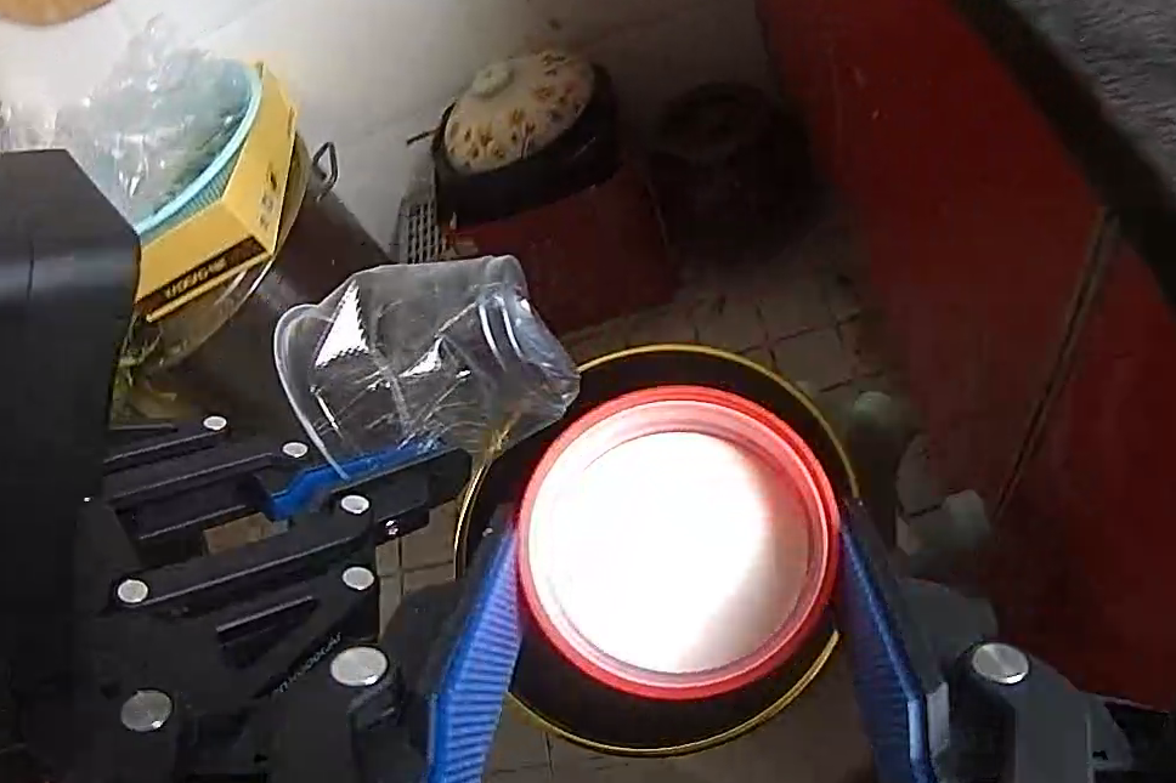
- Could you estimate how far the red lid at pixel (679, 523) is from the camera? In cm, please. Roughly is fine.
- Roughly 12 centimetres
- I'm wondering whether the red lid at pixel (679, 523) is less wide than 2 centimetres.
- No
